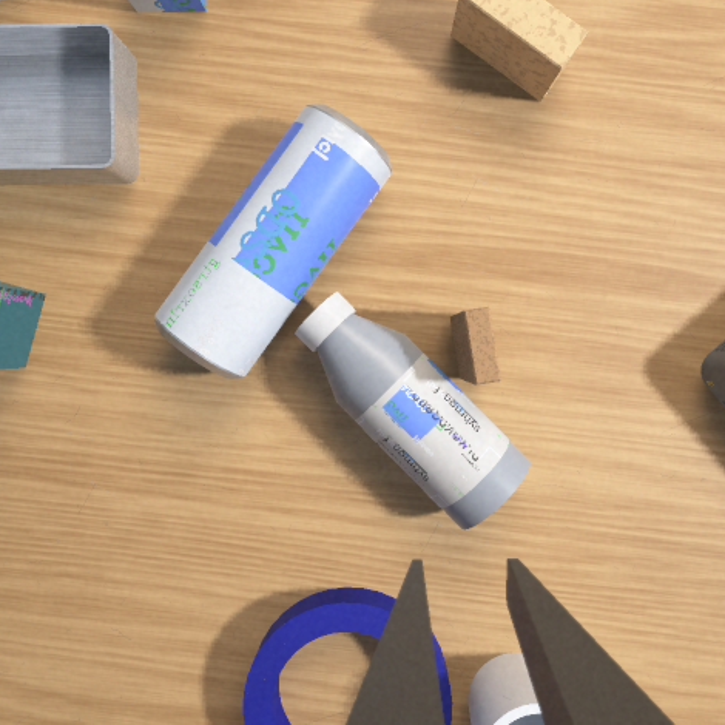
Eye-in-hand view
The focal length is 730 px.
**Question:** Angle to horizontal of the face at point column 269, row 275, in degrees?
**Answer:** approximately 26 deg

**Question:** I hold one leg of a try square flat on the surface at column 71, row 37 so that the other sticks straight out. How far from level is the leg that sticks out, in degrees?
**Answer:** approximately 0 deg

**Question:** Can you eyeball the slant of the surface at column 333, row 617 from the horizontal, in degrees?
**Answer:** approximately 0 deg

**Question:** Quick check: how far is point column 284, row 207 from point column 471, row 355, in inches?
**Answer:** approximately 4.3in

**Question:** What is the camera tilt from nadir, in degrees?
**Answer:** approximately 2 deg

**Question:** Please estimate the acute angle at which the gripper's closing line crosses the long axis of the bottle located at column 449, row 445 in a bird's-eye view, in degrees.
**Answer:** approximately 46 deg

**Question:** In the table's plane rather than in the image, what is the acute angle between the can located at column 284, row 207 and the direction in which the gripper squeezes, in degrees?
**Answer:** approximately 54 deg

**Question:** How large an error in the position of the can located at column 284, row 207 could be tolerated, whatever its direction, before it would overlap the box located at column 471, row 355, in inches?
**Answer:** approximately 2.6in

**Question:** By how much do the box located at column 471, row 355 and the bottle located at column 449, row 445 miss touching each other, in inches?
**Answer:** approximately 0.2in

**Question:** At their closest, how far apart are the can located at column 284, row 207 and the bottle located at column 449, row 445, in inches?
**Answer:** approximately 0.3in

